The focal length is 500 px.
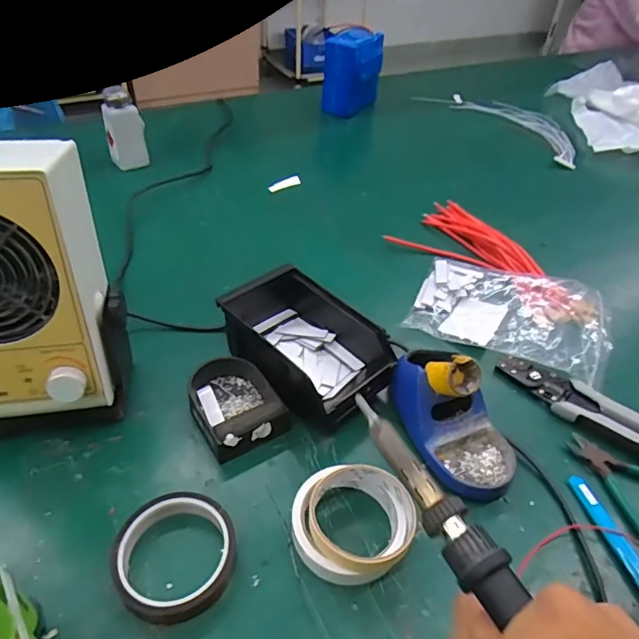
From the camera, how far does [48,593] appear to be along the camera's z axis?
376 mm

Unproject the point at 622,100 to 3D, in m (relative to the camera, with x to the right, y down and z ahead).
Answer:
(0.619, -0.447, 1.026)

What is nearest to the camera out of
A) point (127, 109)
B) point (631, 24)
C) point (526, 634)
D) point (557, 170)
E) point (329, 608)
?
point (526, 634)

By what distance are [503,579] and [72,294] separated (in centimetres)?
35.2

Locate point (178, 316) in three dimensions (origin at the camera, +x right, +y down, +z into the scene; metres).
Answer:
(-0.167, -0.003, 0.594)

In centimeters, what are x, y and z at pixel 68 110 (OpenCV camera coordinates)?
(-61.2, -50.8, 122.2)

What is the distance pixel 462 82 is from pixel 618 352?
0.819 meters

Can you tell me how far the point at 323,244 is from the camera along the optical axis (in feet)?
2.370

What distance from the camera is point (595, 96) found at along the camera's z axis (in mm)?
1104

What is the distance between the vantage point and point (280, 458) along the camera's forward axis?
0.470 meters

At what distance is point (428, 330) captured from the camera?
23.52 inches

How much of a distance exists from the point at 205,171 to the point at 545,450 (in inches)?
26.90

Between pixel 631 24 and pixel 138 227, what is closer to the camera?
pixel 138 227

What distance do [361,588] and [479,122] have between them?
995 millimetres

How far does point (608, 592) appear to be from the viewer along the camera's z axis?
0.395m

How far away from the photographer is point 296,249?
70.9cm

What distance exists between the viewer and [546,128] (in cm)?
105.2

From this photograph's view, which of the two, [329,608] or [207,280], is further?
[207,280]

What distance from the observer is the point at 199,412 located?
492mm

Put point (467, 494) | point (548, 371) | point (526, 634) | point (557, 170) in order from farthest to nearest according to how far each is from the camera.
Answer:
point (557, 170) → point (548, 371) → point (467, 494) → point (526, 634)

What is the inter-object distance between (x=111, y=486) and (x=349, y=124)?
0.930 metres

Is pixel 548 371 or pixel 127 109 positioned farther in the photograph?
pixel 127 109

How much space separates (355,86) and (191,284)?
0.636 meters
